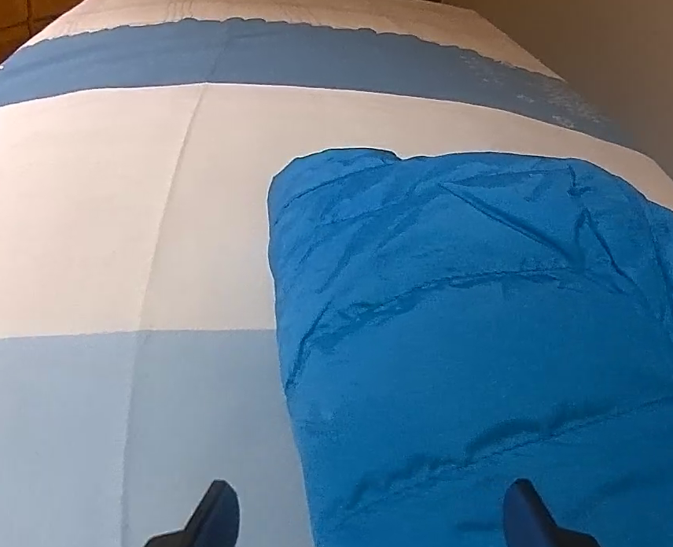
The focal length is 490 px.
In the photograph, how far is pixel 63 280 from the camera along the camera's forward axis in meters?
0.26

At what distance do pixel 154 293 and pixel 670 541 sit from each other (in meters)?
0.26

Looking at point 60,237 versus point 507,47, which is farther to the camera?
point 507,47

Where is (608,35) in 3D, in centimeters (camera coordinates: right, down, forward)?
(83.5, -82.4, 124.9)

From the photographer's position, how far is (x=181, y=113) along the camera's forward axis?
0.42 meters

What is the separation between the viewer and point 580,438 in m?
0.12

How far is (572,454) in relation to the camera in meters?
0.12

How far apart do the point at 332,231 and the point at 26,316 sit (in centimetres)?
18.2

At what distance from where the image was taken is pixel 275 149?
15.02 inches

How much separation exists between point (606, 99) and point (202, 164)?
1414 mm

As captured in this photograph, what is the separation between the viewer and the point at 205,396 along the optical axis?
21.7cm

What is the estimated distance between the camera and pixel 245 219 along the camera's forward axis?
1.029 ft

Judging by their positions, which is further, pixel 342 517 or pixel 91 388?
pixel 91 388

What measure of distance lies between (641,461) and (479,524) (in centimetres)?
5.5

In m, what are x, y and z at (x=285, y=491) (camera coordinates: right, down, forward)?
(-0.022, 0.091, 0.188)

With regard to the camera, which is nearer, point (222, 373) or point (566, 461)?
point (566, 461)

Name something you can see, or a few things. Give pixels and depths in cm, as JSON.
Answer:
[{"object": "bed", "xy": [0, 264], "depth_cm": 26.4}]

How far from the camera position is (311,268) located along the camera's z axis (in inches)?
7.94
